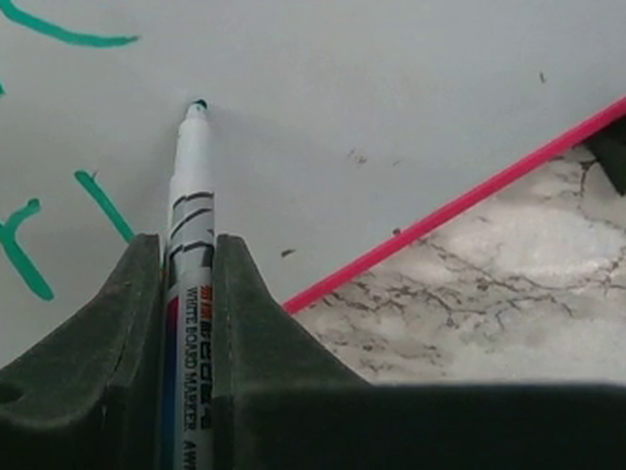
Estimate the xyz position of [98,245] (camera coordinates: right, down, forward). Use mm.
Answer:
(-59, 3, 200)

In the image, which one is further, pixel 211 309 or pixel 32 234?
pixel 32 234

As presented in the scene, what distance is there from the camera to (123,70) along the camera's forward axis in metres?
0.17

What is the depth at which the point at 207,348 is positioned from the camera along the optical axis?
117 millimetres

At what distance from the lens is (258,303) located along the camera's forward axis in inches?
4.36

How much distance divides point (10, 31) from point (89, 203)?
0.05 meters

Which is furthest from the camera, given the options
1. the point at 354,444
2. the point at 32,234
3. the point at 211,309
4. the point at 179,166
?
the point at 32,234

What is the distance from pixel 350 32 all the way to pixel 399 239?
79mm

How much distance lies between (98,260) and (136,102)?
0.05 m

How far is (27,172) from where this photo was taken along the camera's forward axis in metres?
0.18

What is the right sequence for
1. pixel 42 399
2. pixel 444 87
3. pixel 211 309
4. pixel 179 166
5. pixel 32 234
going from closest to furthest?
pixel 42 399, pixel 211 309, pixel 179 166, pixel 32 234, pixel 444 87

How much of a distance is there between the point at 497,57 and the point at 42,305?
5.78 inches

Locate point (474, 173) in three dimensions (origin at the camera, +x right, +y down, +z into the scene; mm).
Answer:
(50, -20, 238)

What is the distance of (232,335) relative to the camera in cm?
9.7

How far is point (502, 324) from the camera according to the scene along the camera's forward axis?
0.875 ft

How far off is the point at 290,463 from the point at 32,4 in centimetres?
14.4

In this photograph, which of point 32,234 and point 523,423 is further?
point 32,234

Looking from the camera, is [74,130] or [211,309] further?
[74,130]

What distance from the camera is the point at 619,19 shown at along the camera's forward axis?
8.66 inches

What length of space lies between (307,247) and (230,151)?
4.7 centimetres

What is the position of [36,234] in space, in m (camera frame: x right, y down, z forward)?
(-0.073, 0.000, 0.190)

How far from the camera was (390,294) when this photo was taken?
0.877 feet

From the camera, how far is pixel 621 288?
10.50 inches
